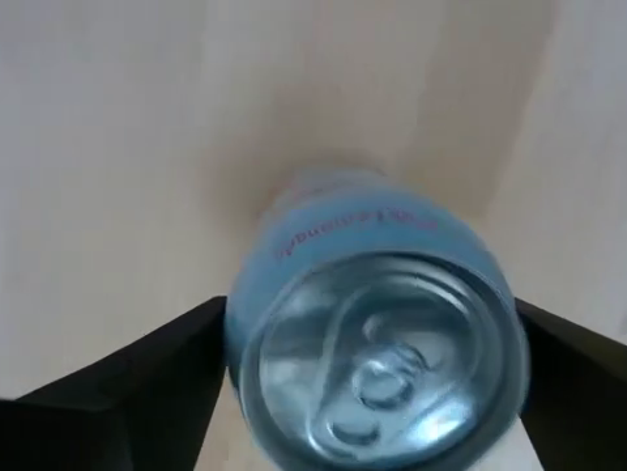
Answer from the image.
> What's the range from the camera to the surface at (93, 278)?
~0.192 meters
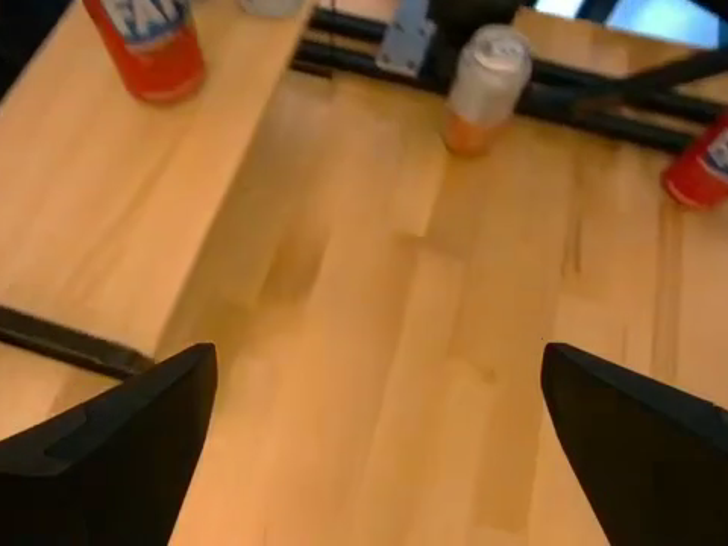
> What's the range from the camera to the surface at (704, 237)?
~0.540 meters
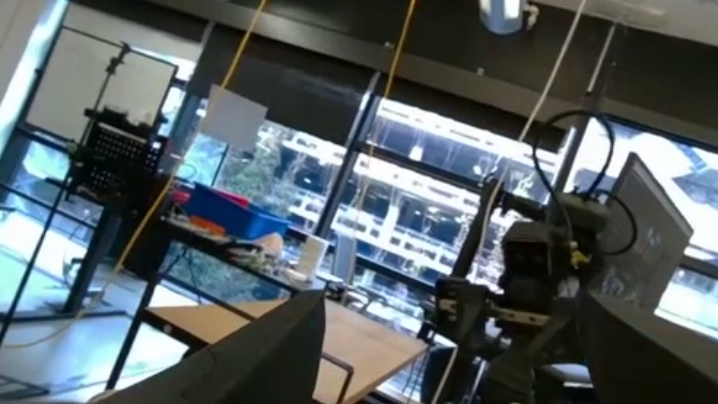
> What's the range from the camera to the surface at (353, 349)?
~0.545 meters
